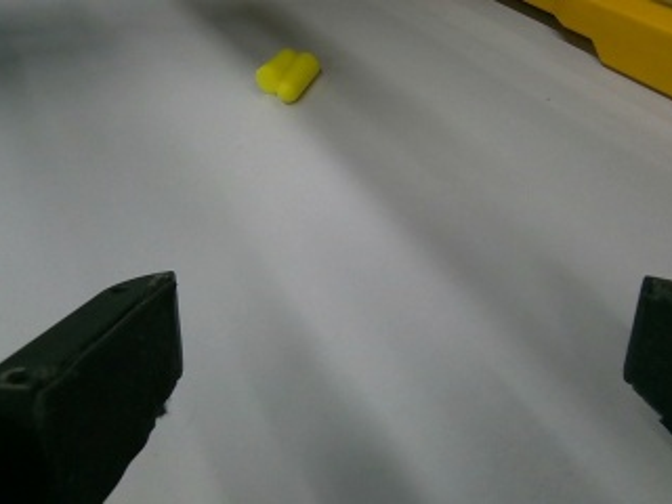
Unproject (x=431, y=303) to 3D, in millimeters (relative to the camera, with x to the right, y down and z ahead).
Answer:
(30, 16, 142)

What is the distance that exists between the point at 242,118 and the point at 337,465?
0.508 feet

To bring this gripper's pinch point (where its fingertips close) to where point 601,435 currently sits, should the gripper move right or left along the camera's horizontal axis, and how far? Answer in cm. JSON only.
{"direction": "right", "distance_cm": 5.4}

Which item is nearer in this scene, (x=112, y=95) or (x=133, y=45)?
(x=112, y=95)

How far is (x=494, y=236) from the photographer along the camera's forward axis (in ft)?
0.500

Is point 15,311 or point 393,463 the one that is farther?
point 15,311

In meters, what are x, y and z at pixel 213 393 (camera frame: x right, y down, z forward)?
(-0.036, 0.042, 0.136)

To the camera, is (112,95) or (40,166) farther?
(112,95)

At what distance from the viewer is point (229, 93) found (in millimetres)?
224

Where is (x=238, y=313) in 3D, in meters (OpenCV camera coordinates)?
(-0.032, 0.020, 0.151)

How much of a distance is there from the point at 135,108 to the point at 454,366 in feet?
0.644

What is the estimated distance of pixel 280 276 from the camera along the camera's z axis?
6.18 inches

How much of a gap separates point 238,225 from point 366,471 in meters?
0.098

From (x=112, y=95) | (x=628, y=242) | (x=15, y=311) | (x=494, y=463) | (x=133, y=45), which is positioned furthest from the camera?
(x=133, y=45)

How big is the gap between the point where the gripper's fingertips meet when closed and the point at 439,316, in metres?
0.035

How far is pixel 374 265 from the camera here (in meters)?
0.153

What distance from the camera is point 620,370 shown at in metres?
0.121

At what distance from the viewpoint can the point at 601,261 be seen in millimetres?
141

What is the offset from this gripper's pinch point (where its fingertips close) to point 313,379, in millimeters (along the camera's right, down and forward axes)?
(-20, 31, 22)

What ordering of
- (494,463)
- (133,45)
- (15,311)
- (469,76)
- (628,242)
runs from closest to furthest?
(494,463), (628,242), (15,311), (469,76), (133,45)

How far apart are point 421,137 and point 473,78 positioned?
0.044m

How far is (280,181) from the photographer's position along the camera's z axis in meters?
0.183

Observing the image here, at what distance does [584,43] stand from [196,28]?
0.683ft

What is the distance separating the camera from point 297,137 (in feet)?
0.648

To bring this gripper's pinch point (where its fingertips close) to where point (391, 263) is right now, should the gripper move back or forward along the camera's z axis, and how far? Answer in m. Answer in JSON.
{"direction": "forward", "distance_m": 0.041}

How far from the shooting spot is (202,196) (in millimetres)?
186

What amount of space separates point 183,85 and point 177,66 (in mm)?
20
